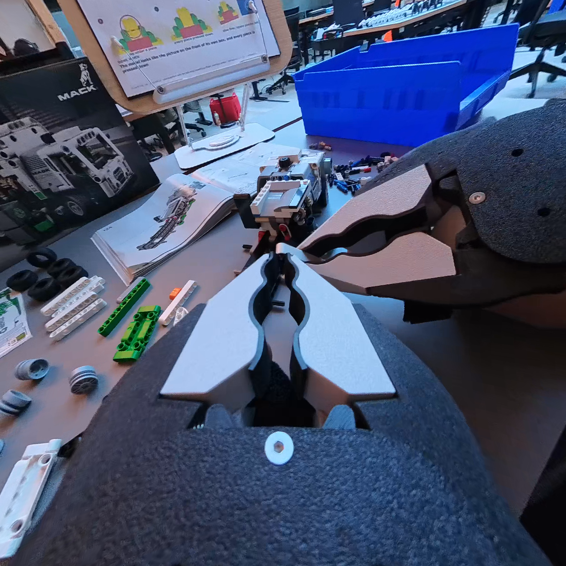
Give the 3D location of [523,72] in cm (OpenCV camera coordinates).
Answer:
(224.8, -196.0, 221.6)

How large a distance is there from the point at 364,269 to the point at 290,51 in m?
0.535

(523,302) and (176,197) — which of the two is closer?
(523,302)

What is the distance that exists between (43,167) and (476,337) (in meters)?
0.569

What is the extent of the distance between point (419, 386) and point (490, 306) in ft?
0.228

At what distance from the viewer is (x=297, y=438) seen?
0.051 meters

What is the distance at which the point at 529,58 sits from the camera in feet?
7.870

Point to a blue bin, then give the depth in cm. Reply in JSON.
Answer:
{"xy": [398, 92], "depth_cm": 34.0}

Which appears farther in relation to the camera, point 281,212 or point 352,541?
point 281,212

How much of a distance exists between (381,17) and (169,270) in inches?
151.13

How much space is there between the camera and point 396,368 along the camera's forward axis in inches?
2.79

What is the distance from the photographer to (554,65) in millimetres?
2411

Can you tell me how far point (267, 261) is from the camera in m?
0.123

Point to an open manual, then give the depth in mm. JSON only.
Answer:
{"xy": [171, 220], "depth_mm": 354}

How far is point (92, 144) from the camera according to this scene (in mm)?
384

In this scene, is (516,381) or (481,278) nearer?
(481,278)

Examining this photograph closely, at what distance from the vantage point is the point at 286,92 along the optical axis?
399.3cm

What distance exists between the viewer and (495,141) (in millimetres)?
108

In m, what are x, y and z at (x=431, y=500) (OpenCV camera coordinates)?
(0.027, 0.039, 0.043)
